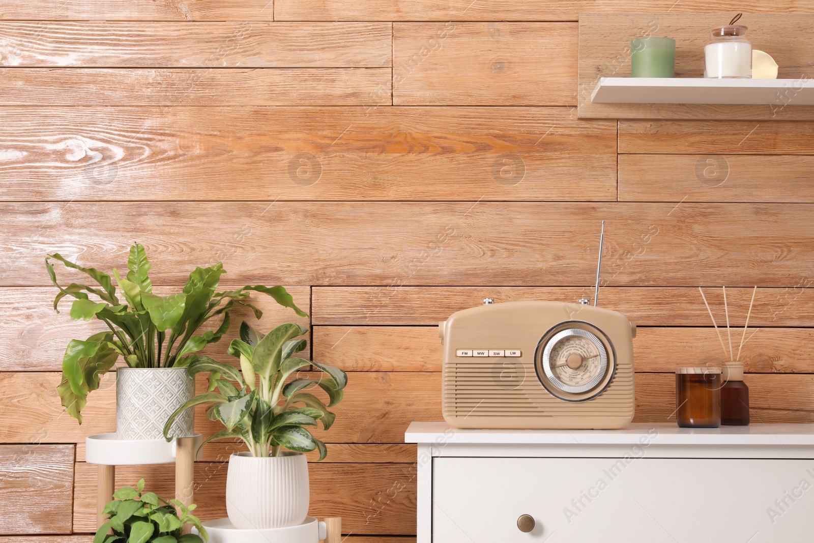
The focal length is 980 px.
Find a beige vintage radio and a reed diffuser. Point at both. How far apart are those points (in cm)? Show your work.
Beige vintage radio: pixel (538, 366), depth ≈ 139.5 cm
Reed diffuser: pixel (732, 370), depth ≈ 149.0 cm
Difference across the image ≈ 31.1 cm
Depth difference = 149.0 - 139.5 = 9.5 cm
Straight-line distance = sqrt(difference across the image^2 + depth difference^2) = sqrt(31.1^2 + 9.5^2) = 32.5 cm
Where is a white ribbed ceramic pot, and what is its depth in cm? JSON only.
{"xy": [267, 491], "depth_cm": 136.1}
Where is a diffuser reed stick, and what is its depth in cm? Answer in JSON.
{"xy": [747, 323], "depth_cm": 160.4}
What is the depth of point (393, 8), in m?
1.662
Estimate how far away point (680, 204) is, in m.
1.632
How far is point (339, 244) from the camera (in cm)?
163.7
